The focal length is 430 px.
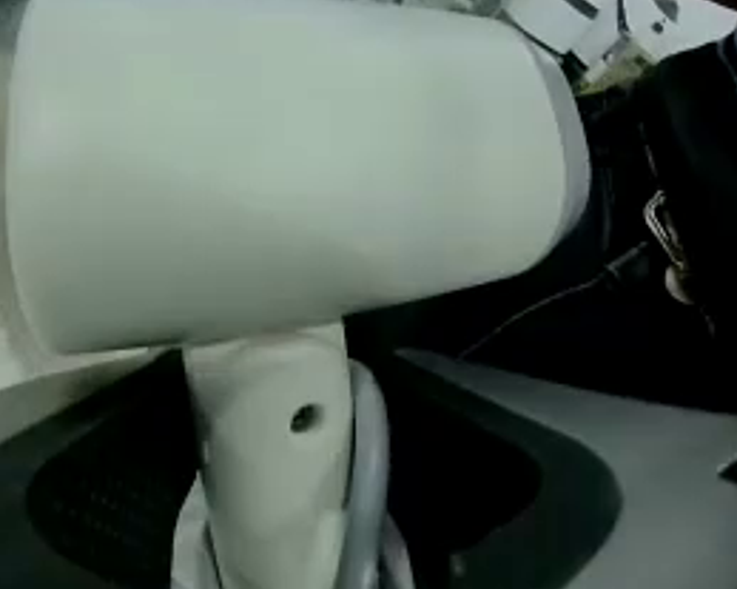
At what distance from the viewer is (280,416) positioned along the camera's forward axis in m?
0.085

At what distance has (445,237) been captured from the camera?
0.272 feet

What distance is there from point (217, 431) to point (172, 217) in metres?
0.046

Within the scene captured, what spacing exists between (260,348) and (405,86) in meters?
0.054

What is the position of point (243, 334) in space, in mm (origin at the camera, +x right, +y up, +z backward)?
(-22, -8, -77)

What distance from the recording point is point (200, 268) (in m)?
0.062

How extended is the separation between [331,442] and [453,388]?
0.086 ft

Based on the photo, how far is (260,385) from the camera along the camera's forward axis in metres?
0.082

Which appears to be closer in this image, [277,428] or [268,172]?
[268,172]

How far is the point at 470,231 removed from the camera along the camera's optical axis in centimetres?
8.6

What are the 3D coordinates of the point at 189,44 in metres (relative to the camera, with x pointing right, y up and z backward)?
(-0.026, 0.036, -0.052)

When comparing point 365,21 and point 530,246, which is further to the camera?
point 530,246

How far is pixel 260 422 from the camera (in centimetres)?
8.4

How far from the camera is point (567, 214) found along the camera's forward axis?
99mm

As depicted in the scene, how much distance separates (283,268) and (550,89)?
0.072 metres

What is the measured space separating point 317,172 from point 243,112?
15 millimetres

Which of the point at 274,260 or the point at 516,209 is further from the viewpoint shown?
the point at 516,209

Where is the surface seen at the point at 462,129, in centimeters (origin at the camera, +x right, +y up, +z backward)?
(1.8, 3.0, -7.7)

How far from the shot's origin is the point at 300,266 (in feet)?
0.230

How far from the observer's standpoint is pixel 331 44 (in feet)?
0.206

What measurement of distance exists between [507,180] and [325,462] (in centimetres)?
6.7
